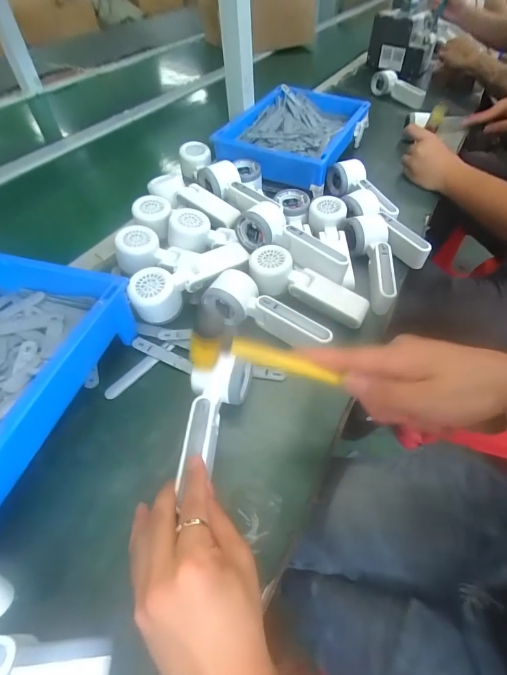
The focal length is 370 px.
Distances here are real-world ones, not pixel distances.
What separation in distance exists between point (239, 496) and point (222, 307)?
8.17 inches

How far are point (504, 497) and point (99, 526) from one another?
1.409 feet

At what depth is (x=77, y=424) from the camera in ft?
1.31

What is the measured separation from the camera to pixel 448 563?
1.291 ft

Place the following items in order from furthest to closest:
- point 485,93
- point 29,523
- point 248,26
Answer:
point 485,93
point 248,26
point 29,523

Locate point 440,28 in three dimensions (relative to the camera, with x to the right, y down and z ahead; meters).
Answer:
(0.735, -1.217, 1.303)

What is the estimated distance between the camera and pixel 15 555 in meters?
0.33

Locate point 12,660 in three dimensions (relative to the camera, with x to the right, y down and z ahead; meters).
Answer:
(-0.155, 0.208, 0.267)

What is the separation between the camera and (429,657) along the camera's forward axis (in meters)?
0.35

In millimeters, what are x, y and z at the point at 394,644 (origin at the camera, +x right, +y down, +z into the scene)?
(141, 301, 374)

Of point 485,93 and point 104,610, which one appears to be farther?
point 485,93

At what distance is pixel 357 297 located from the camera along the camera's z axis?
45.9 cm

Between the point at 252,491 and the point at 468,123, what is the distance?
2.580 ft

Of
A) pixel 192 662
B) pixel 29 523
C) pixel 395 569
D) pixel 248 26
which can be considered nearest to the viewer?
pixel 192 662

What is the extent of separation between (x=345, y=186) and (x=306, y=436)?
438 mm

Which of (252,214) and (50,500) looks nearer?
(50,500)

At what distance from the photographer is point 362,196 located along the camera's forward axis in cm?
55.6

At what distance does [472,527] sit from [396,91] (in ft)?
3.42

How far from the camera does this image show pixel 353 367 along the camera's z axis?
0.28 metres

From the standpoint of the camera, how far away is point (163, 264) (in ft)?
1.63

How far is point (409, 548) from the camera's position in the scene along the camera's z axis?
40.9 cm

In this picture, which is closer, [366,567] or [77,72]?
[366,567]

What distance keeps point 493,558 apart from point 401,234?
40.7 centimetres
